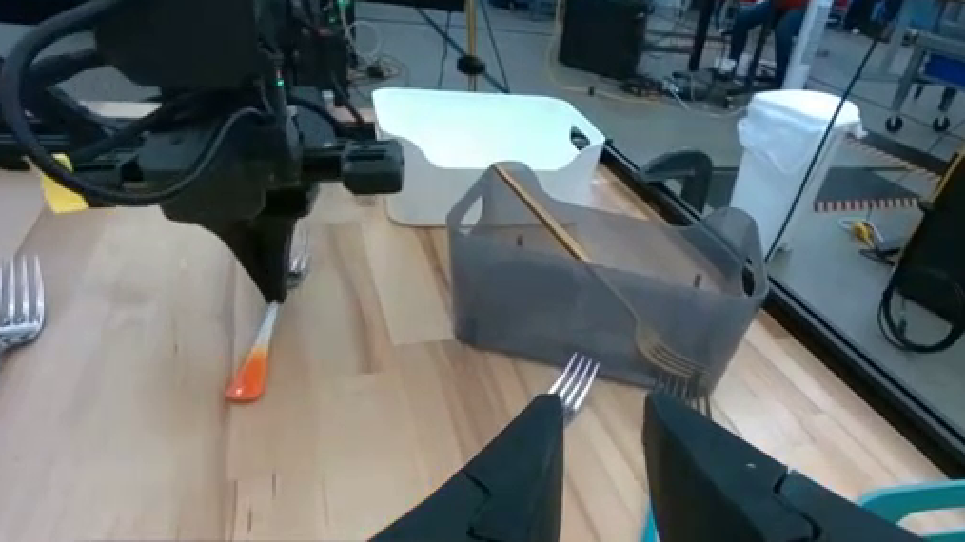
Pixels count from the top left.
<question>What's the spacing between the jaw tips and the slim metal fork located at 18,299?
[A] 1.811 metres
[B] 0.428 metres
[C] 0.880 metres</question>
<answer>B</answer>
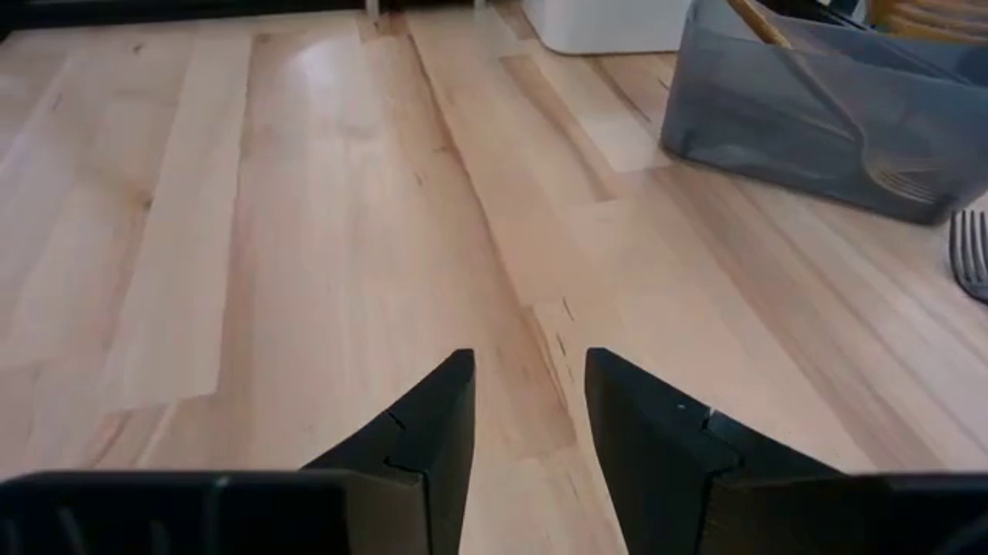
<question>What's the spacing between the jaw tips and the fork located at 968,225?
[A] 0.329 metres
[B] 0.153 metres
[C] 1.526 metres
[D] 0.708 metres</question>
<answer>A</answer>
